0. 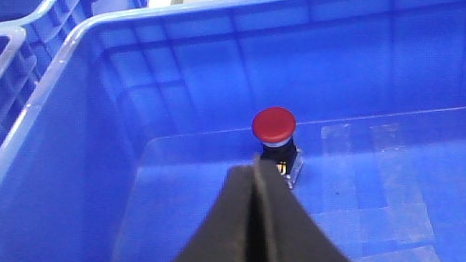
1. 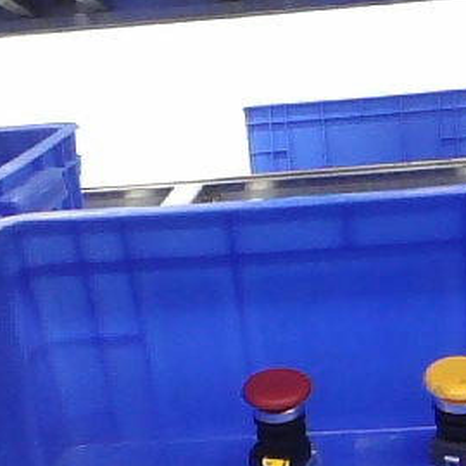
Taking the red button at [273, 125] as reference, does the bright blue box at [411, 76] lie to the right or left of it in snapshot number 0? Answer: Right.
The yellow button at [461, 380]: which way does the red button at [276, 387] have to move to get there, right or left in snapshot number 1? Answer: Right.
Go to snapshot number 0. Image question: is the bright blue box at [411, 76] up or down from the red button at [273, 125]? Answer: Up.
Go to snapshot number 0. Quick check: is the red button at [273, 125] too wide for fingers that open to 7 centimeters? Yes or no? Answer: No.
